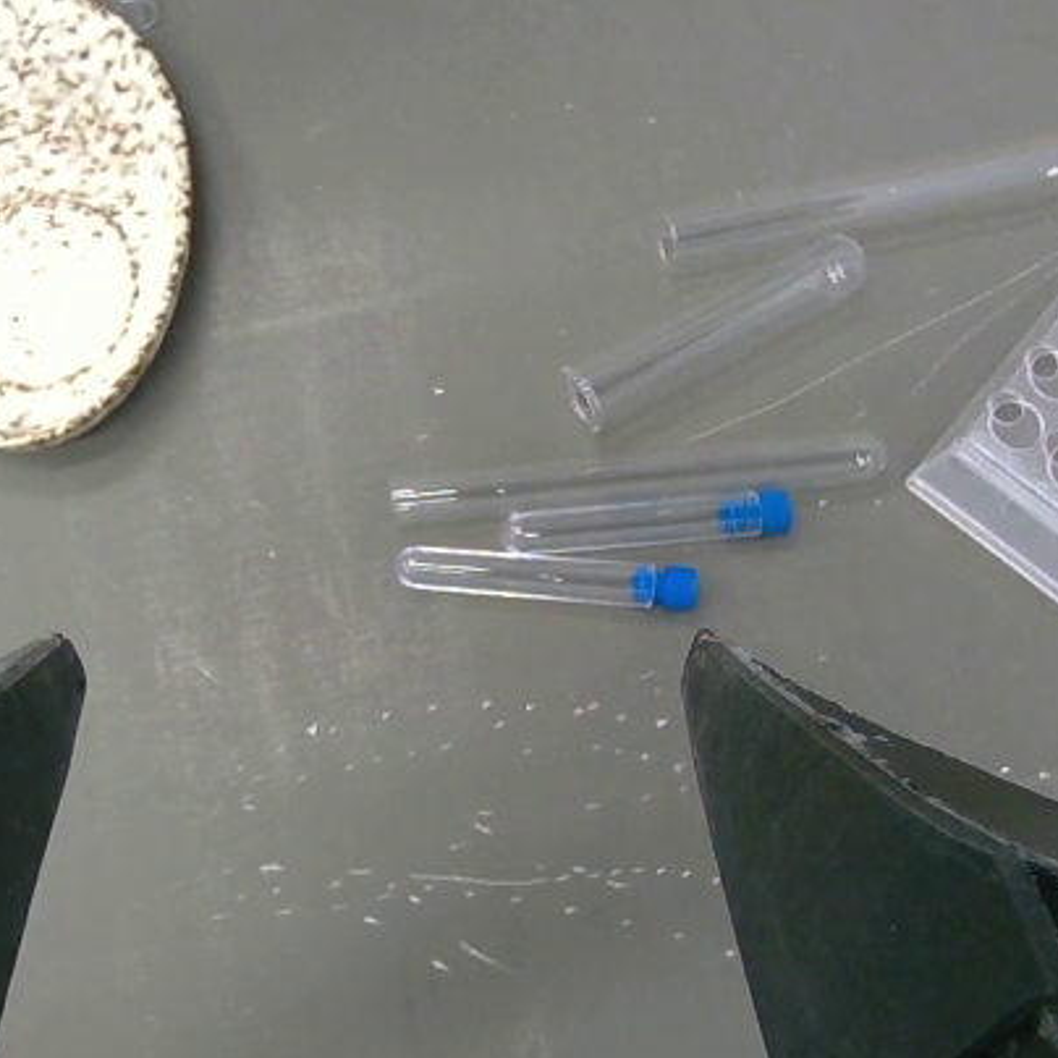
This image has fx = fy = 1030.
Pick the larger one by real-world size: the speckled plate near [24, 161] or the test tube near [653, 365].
The speckled plate.
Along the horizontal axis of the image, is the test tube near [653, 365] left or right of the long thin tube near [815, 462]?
Left.
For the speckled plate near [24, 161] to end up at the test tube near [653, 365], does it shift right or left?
Right.
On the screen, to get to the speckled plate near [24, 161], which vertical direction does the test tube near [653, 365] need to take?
Up.
